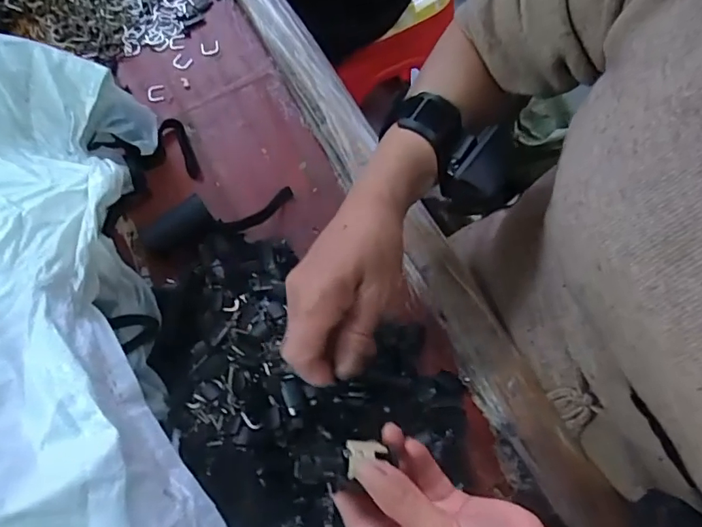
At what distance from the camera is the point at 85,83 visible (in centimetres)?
40.6

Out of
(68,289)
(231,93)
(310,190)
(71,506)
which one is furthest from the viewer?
(231,93)

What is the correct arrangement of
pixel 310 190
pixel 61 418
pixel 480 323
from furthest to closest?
1. pixel 310 190
2. pixel 480 323
3. pixel 61 418

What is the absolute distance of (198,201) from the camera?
440mm

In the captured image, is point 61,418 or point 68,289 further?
point 68,289

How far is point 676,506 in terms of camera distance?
24.7 centimetres

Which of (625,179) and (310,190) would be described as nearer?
(625,179)

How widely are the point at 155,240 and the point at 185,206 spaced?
0.134 feet

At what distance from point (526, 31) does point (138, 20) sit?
446 millimetres

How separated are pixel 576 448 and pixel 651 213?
0.642ft

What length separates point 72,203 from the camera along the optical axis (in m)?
0.34

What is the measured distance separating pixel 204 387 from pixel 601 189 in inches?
11.89

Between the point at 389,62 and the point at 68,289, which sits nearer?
the point at 68,289

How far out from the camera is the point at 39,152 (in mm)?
383

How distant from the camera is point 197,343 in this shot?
15.39 inches

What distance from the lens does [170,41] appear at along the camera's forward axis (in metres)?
0.56

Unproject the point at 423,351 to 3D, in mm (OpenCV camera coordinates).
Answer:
(58, 70, 399)

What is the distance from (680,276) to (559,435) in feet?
0.59

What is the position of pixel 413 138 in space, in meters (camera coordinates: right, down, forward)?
(0.040, -0.081, 0.324)

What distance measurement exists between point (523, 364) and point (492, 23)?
9.43 inches

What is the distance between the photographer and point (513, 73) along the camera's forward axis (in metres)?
0.34

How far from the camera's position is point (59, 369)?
29.1 centimetres

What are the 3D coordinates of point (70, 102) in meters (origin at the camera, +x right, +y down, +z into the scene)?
(-0.225, -0.129, 0.402)
